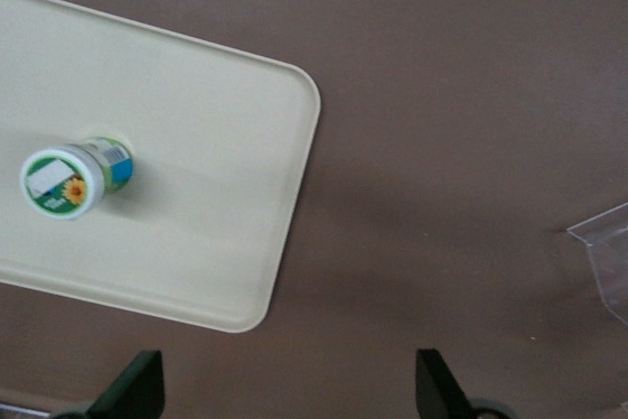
How big is the sideways gap from the hand to the green gum, and which way? Roughly is fine.
Close to 18 centimeters to the left.
in gripper frame, up/down to the green gum? Roughly is fine.
Target offset 5 centimeters up.
To aim the TCP right at the tray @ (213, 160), is that up or down in the image?
Up, as the camera sees it.
left or right of the gripper, the tray?
Left, I think.
